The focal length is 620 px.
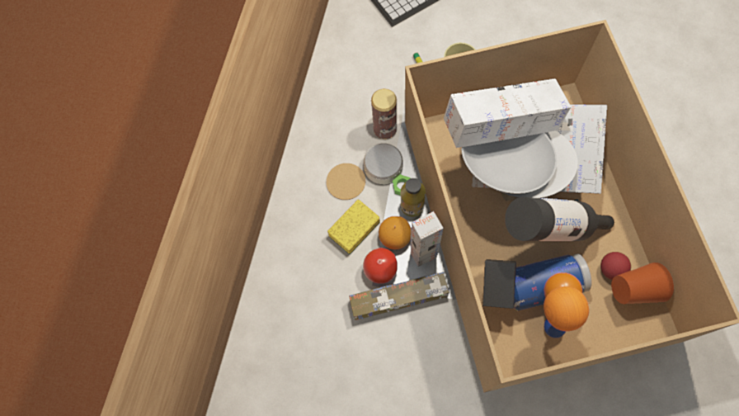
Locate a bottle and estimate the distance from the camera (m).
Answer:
[412,197], 1.226 m

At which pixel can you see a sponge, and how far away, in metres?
(354, 226), 1.275 metres

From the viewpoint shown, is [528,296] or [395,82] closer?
[528,296]

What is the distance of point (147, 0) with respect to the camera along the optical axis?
2.683 m

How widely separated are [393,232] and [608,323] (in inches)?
17.95

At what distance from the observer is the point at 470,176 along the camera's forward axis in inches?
52.55

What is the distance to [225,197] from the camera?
4.074 feet

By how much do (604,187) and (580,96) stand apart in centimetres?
22.2

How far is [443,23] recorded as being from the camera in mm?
1477

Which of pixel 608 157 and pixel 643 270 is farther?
pixel 608 157

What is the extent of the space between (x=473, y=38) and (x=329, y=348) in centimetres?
78.3

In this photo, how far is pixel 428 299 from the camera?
1.223 m

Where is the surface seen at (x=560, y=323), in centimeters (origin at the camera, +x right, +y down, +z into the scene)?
(32.0, 19.3, 104.2)

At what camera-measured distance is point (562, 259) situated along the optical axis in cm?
119.2

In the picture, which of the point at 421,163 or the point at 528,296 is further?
the point at 421,163

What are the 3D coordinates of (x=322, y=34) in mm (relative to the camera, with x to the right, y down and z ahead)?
(-113, -414, 1483)

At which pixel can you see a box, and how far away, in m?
(506,112), 1.104 m

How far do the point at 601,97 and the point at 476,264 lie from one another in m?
0.432

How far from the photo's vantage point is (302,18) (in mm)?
1532

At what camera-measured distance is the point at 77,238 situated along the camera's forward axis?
2316 mm

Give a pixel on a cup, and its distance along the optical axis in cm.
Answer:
[643,285], 115.0 cm
